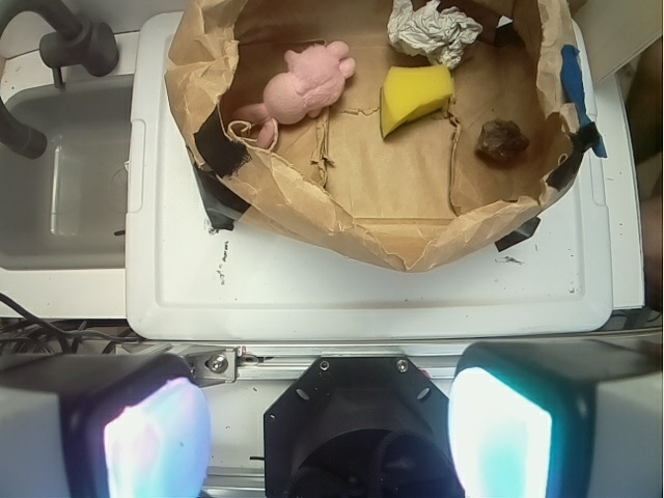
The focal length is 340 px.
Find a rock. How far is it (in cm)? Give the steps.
Pixel: (503, 141)
Endpoints: (479, 134), (526, 148)
Span in the image = √((526 − 479)² + (148 − 134)²) = 49 px
Real span ≈ 3.9 cm
Depth = focal length × real span ÷ span in the image = 340 × 3.9 ÷ 49 = 27.1 cm
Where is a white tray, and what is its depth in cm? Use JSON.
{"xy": [363, 292], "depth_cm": 28.2}
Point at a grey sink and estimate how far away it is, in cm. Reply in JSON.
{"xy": [62, 176], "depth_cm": 38.9}
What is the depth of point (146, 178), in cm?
29.6
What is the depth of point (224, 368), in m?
0.27
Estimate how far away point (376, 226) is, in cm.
28.0
